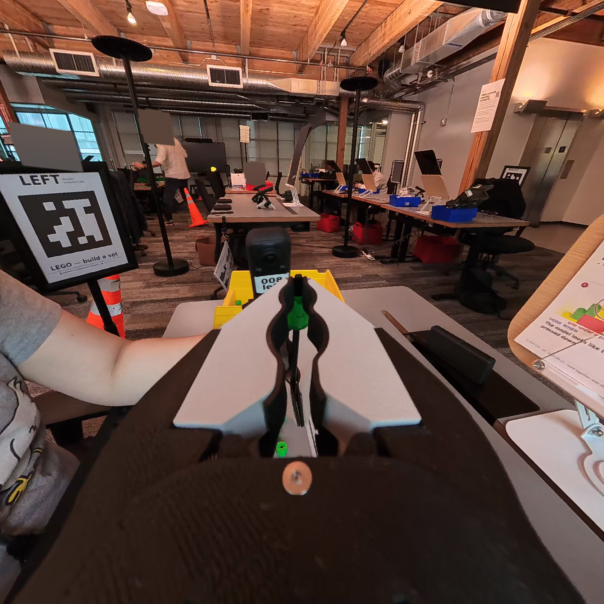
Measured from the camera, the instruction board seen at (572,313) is 32.4 cm away.
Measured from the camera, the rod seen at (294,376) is 20.8 cm away.
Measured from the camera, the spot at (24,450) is 30.7 cm away.
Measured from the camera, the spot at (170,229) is 495.1 cm away.
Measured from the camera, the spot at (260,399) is 7.0 cm away.
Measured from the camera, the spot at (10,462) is 29.0 cm away.
